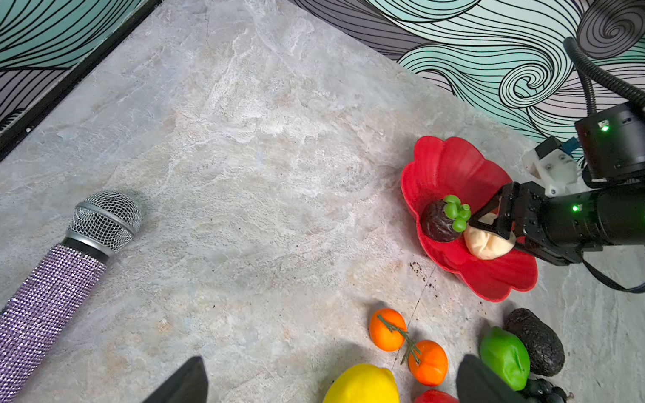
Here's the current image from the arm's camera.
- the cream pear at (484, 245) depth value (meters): 0.40
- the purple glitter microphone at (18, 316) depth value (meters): 0.21
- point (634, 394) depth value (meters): 0.44
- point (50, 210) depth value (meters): 0.28
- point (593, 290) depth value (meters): 0.52
